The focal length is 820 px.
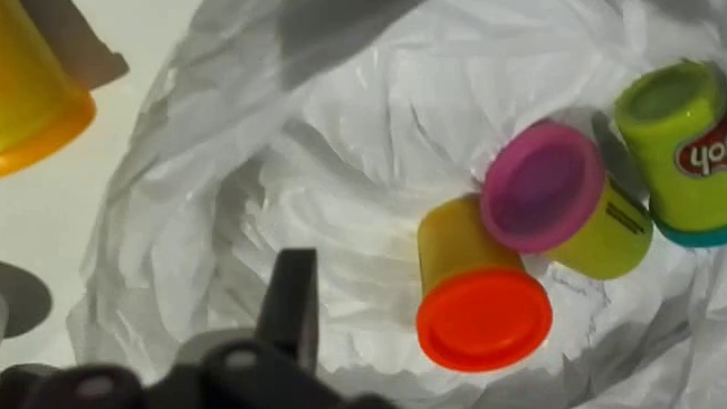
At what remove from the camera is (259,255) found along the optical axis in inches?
13.11

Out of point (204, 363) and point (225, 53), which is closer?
point (204, 363)

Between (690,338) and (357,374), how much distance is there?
0.490 ft

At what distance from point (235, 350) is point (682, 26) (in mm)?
233

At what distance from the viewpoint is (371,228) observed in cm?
33.9

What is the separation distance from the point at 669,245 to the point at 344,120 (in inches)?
6.37

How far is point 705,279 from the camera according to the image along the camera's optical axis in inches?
13.81

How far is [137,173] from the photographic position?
24.9 centimetres

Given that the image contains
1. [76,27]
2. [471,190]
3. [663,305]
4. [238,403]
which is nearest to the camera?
[238,403]

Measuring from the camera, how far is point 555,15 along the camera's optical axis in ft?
0.94

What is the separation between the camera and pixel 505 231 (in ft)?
0.99

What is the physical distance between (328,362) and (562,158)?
15.2 cm

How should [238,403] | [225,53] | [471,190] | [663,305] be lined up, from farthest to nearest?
1. [663,305]
2. [471,190]
3. [225,53]
4. [238,403]

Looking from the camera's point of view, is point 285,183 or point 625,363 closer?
point 285,183

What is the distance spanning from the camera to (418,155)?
12.52 inches

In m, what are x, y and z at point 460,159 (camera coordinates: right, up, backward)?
(0.038, 0.018, -0.322)

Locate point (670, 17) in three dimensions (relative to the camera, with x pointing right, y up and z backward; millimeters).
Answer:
(110, 67, -287)

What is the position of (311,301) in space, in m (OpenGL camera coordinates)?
(-0.009, -0.016, -0.138)

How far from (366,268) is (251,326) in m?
0.06

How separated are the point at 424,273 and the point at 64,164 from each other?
14.2 cm

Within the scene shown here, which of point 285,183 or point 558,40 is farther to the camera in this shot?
point 285,183

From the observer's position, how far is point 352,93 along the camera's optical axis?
0.984 feet

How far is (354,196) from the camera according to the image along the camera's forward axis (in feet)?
1.08
